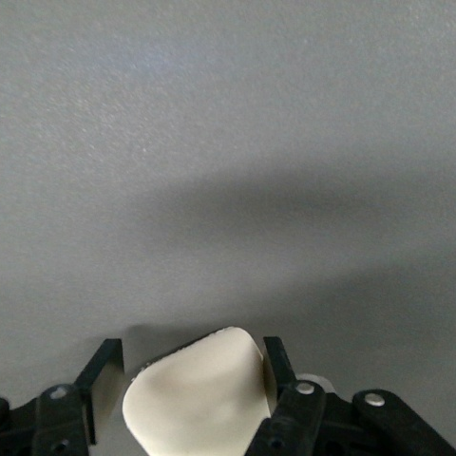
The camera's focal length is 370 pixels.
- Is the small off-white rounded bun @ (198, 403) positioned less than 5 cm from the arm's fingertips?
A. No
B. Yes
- B
